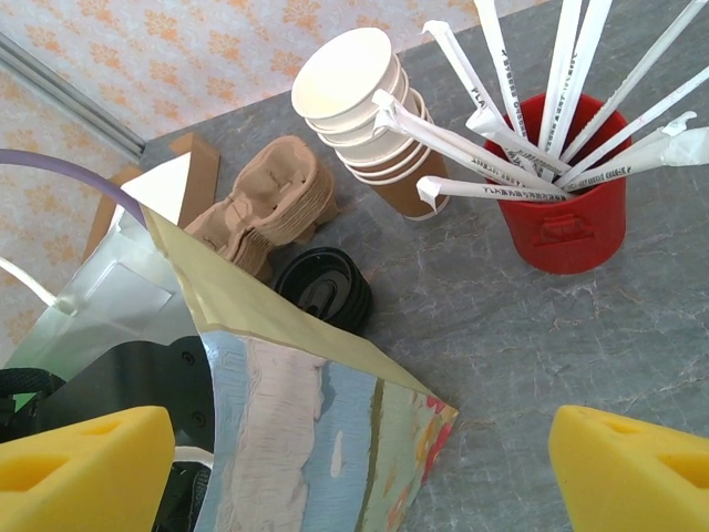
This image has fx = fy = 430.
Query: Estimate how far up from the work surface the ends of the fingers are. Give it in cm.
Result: The tips are 29 cm up.
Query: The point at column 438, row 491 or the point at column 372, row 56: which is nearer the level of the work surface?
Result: The point at column 438, row 491 is lower.
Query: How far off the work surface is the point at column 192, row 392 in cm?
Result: It's 25 cm up.
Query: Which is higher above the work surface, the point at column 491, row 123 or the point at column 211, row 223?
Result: The point at column 491, row 123 is higher.
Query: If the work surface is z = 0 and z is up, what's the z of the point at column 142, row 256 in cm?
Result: It's 25 cm up.
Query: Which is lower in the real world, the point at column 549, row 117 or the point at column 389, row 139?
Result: The point at column 549, row 117 is lower.
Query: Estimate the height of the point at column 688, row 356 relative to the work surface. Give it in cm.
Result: Its height is 0 cm.
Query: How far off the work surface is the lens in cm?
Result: The camera is at 37 cm.
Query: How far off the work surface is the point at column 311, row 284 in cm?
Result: Its height is 4 cm.
